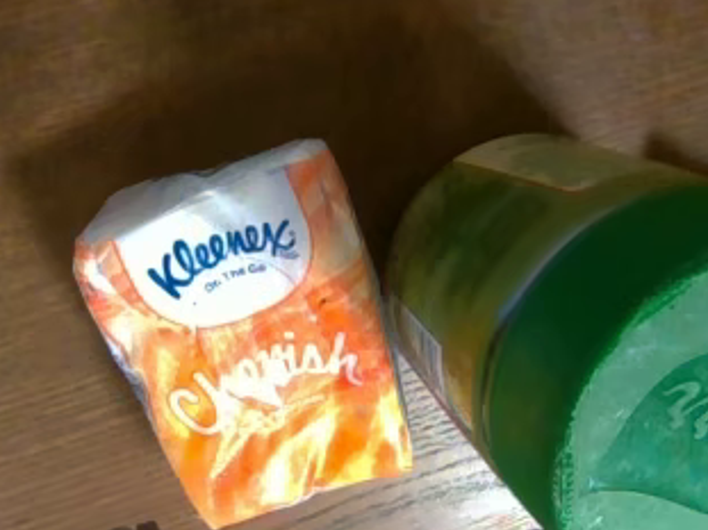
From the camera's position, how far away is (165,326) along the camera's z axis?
0.143 meters

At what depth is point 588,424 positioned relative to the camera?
0.108m

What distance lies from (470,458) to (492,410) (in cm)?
8.9

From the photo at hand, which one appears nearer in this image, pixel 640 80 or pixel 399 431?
pixel 399 431

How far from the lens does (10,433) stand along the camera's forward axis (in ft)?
0.556

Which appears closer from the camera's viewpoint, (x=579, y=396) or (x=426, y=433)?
(x=579, y=396)

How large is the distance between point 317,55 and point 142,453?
0.104 m

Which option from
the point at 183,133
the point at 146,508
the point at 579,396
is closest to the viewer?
the point at 579,396

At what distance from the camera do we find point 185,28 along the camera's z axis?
6.07 inches

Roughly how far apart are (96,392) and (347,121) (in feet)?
0.284

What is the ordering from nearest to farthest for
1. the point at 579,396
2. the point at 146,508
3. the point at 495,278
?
the point at 579,396, the point at 495,278, the point at 146,508

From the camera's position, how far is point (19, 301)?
161 millimetres

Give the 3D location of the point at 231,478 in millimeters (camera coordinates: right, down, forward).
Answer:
(-27, 46, 156)

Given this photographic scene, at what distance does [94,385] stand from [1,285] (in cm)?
3.2

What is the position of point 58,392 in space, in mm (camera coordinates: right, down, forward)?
(-70, 30, 170)

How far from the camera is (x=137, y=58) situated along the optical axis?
0.503ft

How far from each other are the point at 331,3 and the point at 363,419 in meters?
0.090

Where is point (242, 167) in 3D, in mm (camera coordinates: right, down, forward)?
(-21, -18, 140)

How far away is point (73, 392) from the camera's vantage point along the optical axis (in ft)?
0.561

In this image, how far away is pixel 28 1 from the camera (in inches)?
5.70

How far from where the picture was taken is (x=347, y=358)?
0.502 ft

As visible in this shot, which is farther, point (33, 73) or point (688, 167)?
point (688, 167)

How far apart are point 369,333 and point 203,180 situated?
46 mm
